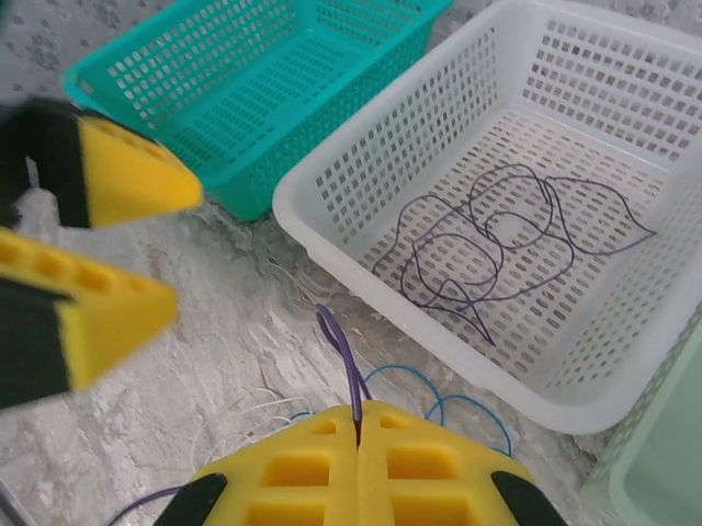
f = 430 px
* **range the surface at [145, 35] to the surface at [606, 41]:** 46.3 cm
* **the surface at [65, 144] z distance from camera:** 20.2 cm
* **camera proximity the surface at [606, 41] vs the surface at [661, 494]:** the surface at [661, 494]
